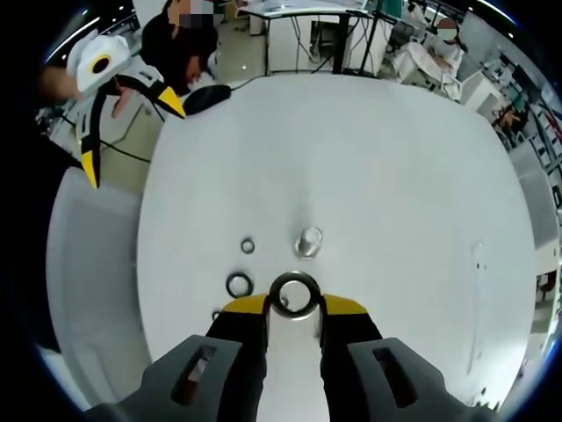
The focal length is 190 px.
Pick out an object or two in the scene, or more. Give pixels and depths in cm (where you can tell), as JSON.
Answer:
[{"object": "large upright silver bolt", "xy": [308, 238], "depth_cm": 15.9}, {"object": "large silver ring washer", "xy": [294, 276]}]

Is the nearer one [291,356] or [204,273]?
[291,356]

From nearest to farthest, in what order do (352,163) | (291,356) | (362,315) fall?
(362,315) → (291,356) → (352,163)

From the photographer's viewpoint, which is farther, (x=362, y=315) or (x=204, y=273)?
(x=204, y=273)

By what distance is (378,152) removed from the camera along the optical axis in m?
0.27

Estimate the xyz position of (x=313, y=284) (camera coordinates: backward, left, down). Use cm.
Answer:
(-12.3, -1.9, 4.8)

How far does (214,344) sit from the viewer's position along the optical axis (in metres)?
0.05

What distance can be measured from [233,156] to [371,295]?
0.905ft

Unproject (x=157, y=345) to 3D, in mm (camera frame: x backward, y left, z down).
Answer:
(-176, 195, 196)

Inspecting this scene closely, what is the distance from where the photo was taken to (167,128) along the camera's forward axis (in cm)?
30.1

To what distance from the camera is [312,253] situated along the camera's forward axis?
0.647ft

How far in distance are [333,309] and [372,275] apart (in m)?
0.15

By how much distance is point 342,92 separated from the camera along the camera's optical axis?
319 millimetres

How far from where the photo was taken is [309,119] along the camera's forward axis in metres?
0.29

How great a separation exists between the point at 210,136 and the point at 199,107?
0.09m

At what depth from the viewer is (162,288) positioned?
20.6cm

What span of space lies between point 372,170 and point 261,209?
17.6cm

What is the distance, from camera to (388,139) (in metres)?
0.28
